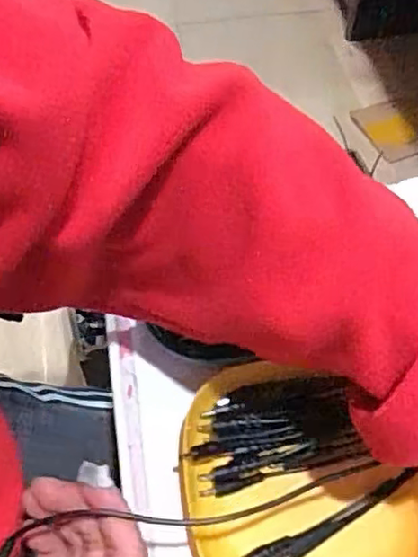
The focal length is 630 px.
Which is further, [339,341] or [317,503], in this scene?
[317,503]

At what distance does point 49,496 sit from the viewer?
0.299 meters

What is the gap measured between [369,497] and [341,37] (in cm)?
130.0

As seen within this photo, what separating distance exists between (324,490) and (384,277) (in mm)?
164

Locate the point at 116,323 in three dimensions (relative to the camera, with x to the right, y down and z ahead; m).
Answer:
(-0.064, 0.031, 0.434)

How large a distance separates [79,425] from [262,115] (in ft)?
1.060

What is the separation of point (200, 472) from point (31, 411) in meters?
0.189

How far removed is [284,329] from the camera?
29.6cm

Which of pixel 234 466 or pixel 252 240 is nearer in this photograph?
pixel 252 240

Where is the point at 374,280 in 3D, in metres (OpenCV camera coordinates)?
(0.072, 0.001, 0.275)

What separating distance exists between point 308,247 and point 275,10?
4.536ft

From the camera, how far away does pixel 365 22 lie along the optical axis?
4.629 feet

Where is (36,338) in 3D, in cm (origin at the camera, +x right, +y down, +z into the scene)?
(-24.5, 8.5, 89.4)

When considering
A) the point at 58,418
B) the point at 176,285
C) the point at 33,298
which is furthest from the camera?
the point at 58,418

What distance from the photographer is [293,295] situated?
288 millimetres

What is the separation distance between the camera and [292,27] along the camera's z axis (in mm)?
1489

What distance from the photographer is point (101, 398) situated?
524 mm

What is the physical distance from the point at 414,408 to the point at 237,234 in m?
0.108

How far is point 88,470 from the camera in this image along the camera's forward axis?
0.298 meters

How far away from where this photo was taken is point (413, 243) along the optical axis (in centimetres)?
28.3

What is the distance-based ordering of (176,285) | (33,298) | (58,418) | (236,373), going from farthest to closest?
1. (58,418)
2. (236,373)
3. (33,298)
4. (176,285)

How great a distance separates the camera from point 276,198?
0.896ft

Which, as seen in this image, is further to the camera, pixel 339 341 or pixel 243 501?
pixel 243 501
